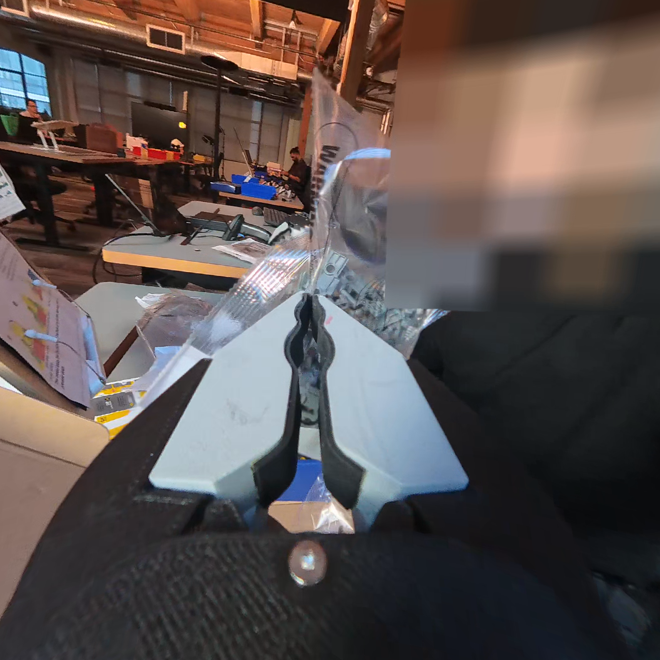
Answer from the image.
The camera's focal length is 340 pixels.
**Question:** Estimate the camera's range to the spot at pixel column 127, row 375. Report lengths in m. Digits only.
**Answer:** 0.521

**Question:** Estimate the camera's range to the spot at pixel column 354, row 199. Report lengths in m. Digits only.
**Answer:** 0.140

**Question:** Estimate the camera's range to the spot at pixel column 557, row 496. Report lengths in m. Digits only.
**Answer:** 0.490

